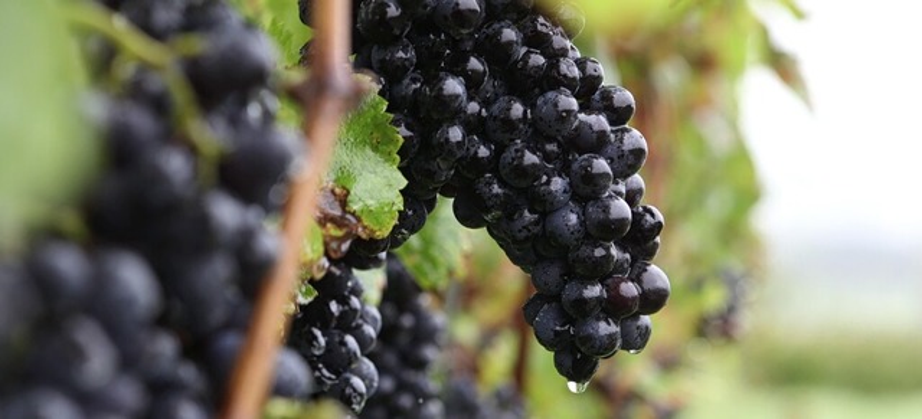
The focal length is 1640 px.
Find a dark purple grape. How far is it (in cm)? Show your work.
Pixel: (74, 356)
Edge pixels: (30, 356), (118, 356)
Apparent span = 118 − 30 = 88 px
Actual span ≈ 1.4 cm
Depth = focal length × actual span / apparent span = 1640 × 1.4 / 88 = 26.1 cm
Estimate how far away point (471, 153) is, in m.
0.39
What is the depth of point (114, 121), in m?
0.27
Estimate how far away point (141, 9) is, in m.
0.29
